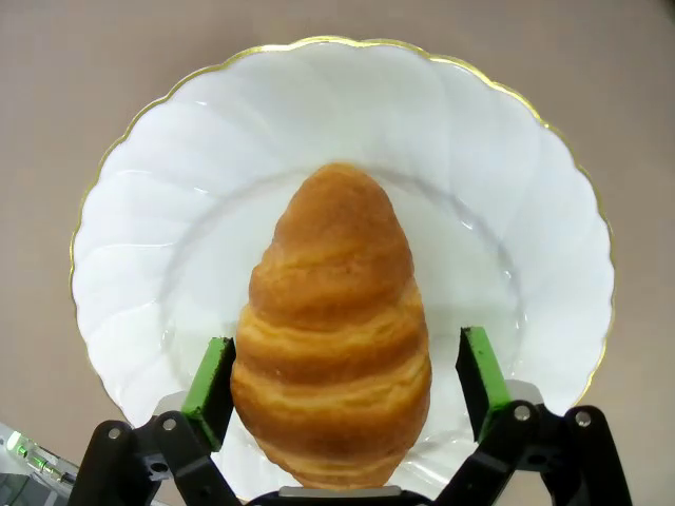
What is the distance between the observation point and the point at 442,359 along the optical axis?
0.133 metres

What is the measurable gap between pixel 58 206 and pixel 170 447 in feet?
0.336

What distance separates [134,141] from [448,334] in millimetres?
118

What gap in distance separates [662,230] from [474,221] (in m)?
0.088

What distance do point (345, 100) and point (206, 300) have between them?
3.00 inches

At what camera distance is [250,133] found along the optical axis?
95 mm

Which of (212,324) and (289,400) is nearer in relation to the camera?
(289,400)

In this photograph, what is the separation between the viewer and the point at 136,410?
14.3 cm

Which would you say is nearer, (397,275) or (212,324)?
(397,275)

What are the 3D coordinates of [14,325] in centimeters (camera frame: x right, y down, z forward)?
(-17.1, 3.4, 14.7)

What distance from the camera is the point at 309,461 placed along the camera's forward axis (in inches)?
3.77

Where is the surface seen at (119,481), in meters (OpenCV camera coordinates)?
(-0.053, 0.054, 0.071)

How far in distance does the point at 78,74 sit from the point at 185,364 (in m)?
0.113

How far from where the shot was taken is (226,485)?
0.070 meters

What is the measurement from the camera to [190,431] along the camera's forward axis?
0.086 metres

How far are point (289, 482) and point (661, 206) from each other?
198mm

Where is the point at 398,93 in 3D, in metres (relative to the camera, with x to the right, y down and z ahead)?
(0.015, -0.042, 0.089)

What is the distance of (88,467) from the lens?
70mm

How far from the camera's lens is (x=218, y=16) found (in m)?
0.093

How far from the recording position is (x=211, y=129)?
0.095 m

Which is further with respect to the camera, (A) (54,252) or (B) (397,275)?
(A) (54,252)
